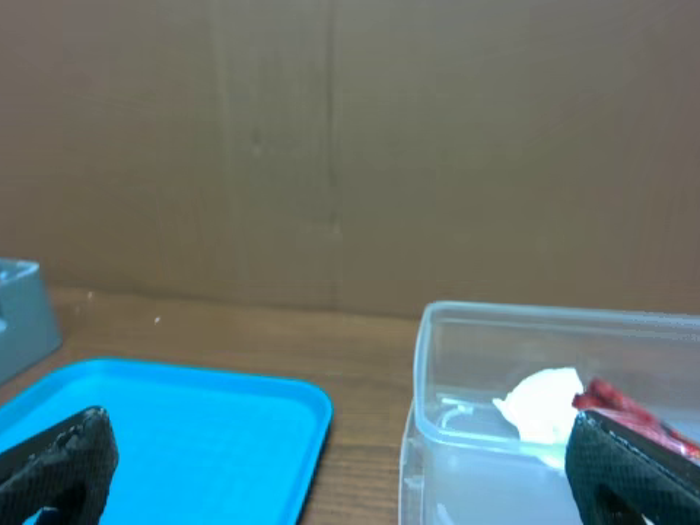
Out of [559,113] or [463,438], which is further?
[559,113]

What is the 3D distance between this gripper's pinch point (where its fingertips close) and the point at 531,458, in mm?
212

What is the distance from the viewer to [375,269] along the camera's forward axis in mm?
636

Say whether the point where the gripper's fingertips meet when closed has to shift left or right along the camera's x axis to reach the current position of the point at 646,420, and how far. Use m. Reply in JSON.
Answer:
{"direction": "right", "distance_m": 0.218}

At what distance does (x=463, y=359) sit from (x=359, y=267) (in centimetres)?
23.1

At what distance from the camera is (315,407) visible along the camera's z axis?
0.46 metres

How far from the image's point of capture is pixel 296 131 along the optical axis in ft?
1.96

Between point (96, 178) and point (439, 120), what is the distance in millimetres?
497

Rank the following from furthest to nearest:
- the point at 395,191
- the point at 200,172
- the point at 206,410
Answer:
1. the point at 200,172
2. the point at 395,191
3. the point at 206,410

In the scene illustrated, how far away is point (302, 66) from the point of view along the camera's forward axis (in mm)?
567

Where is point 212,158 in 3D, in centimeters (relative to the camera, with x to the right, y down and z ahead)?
(-18.6, -14.1, 63.2)

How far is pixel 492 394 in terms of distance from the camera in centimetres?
45.7

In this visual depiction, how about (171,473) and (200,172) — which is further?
(200,172)

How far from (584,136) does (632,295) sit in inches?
7.90

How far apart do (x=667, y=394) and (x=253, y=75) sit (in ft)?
1.82

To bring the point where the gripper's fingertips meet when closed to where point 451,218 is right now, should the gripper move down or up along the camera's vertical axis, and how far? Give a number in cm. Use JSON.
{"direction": "up", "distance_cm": 9.0}

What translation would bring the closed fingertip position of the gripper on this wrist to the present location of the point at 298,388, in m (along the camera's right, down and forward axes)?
(-0.049, 0.092, 0.378)

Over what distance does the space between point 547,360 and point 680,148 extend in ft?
0.94

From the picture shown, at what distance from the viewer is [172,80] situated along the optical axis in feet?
1.99

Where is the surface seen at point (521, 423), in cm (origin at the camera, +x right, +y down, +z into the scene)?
(14.9, 14.1, 41.6)

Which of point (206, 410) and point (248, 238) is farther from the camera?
point (248, 238)

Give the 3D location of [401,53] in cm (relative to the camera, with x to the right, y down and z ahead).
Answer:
(5.9, -23.9, 53.9)

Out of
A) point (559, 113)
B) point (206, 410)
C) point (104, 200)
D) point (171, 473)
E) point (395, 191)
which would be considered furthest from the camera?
point (104, 200)

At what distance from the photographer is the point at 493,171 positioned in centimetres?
56.4

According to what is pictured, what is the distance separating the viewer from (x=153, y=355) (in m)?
0.57

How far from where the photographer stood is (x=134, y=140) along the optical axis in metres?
0.65
